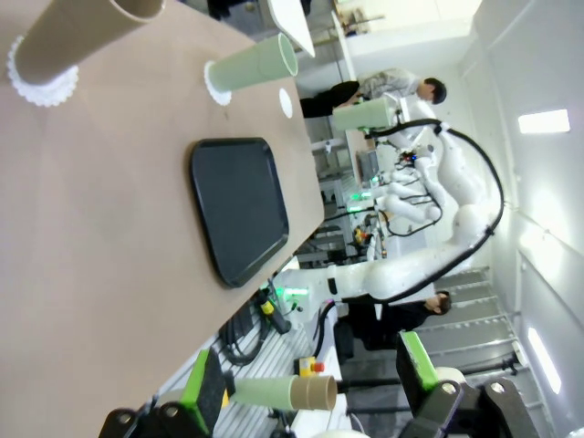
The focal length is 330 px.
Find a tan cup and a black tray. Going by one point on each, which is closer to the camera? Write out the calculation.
Tan cup: pixel (71, 29), depth: about 19.8 cm
Black tray: pixel (232, 171), depth: about 63.6 cm
Comparison: 19.8 < 63.6
Closer to the camera: tan cup
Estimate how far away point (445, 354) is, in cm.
350.2
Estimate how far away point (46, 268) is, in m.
0.259
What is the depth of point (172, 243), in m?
0.447
